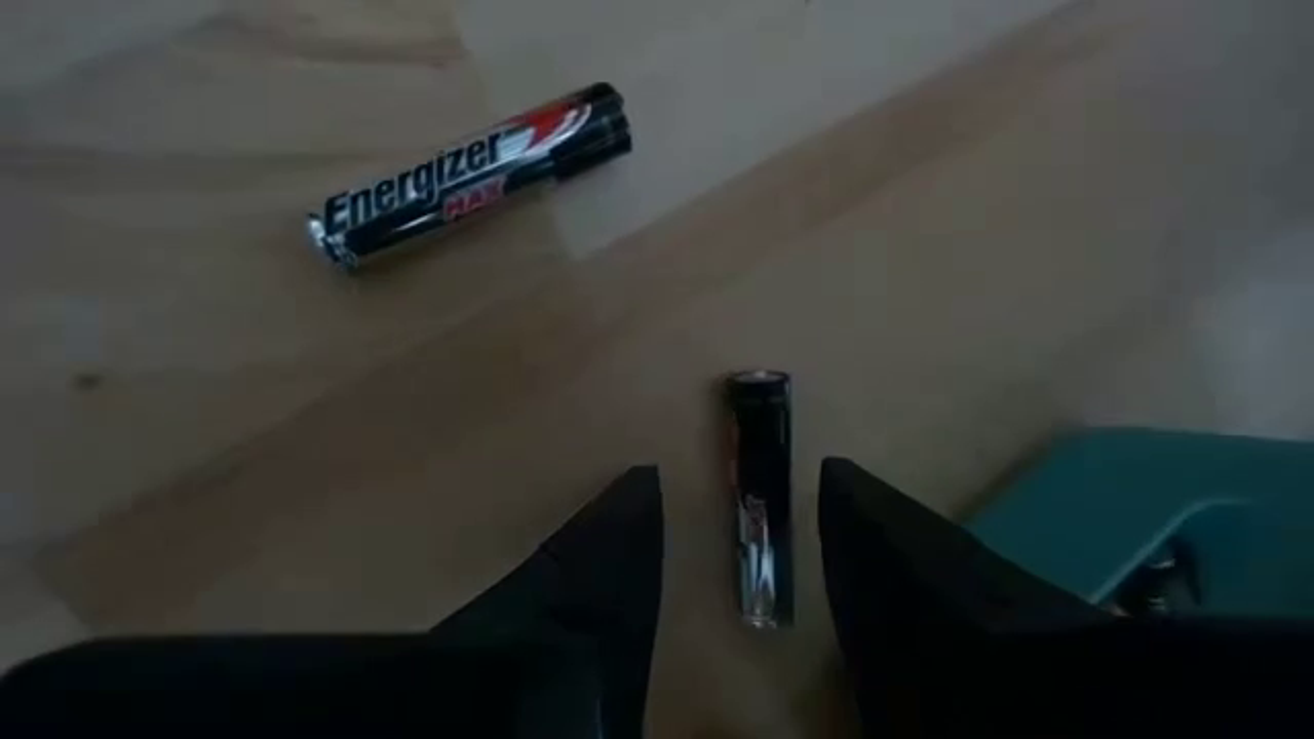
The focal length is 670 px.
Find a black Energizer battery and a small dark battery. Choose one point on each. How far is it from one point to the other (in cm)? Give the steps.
Black Energizer battery: pixel (471, 175), depth ≈ 8.5 cm
Small dark battery: pixel (758, 444), depth ≈ 10.8 cm
Gap across the image ≈ 5.4 cm
Depth gap = 10.8 - 8.5 = 2.3 cm
Total distance = √(gap across the image² + depth gap²) = √(5.4² + 2.3²) = 5.9 cm
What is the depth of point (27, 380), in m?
0.077
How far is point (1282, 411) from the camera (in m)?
0.163
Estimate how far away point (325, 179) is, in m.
0.085
